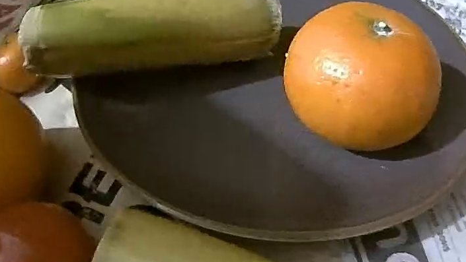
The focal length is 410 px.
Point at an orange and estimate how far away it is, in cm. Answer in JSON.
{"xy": [363, 74], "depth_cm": 14.1}
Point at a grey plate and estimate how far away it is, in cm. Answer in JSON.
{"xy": [213, 143], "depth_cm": 16.5}
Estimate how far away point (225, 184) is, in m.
0.150
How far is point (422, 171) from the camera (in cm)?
15.0
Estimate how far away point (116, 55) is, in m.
0.156
